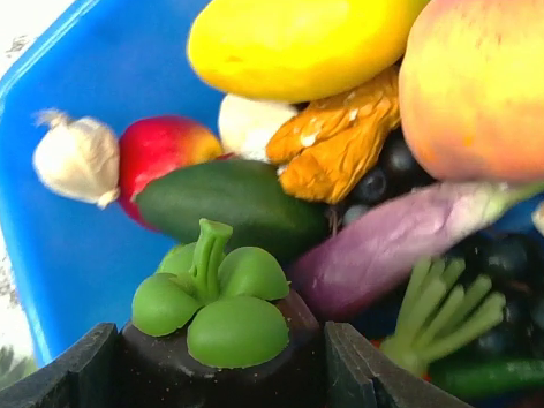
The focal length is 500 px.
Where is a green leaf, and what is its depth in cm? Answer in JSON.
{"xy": [236, 330], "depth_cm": 12.3}
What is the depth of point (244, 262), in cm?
14.2
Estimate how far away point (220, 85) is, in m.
0.245
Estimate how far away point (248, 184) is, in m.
0.245
